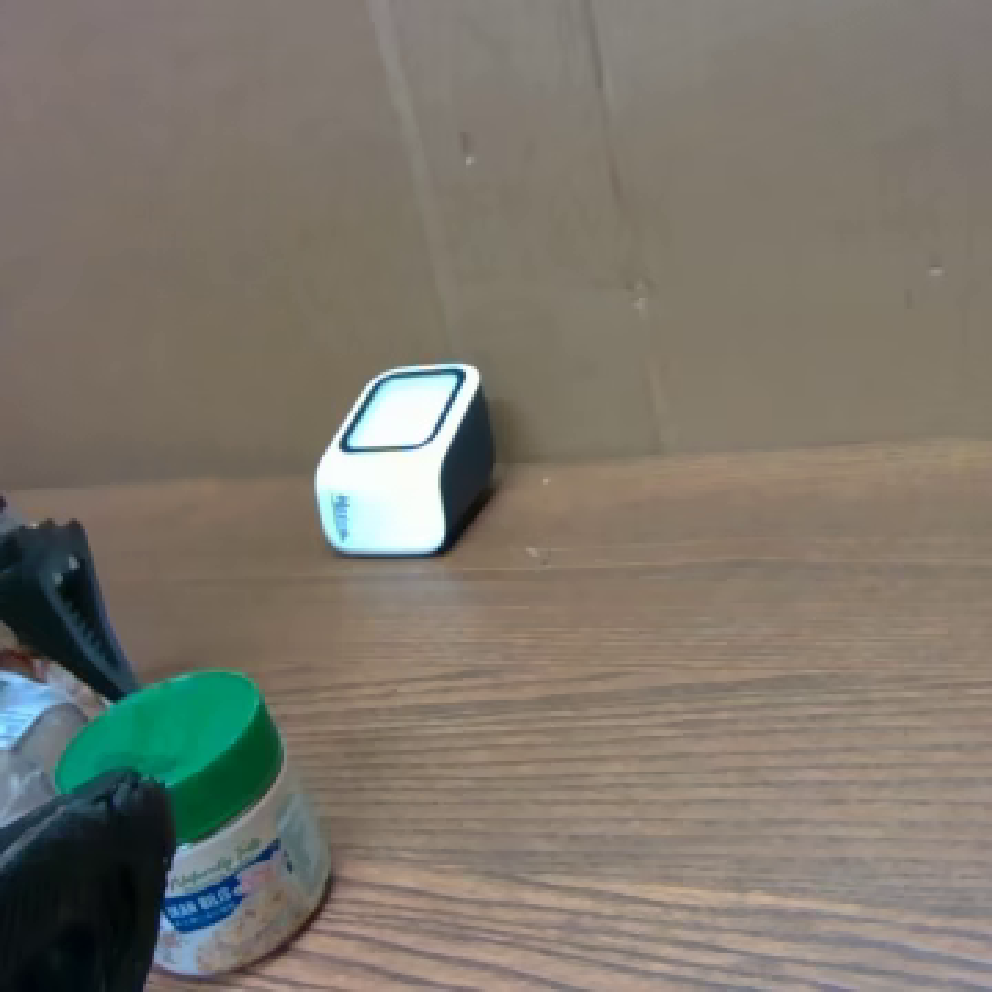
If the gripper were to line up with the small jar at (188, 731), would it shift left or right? Left, that's it.
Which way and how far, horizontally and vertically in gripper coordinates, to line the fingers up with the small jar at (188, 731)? Go 14.8 cm left and 12.3 cm down.
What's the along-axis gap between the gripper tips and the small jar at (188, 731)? 16.2 cm more.
